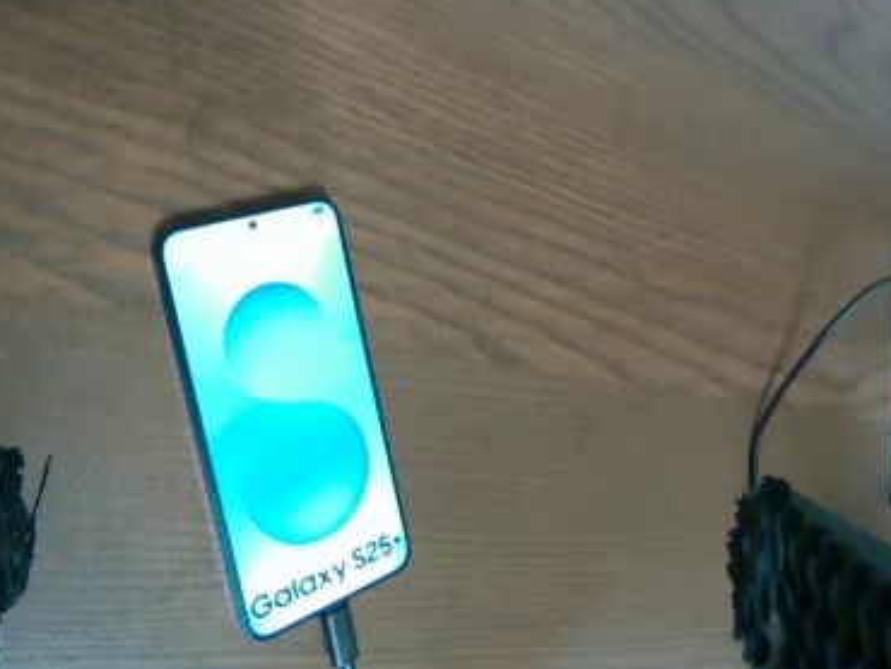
Can you confirm the jaws are lined up with the phone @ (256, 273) to within 3.7 centimeters? (yes/no) No
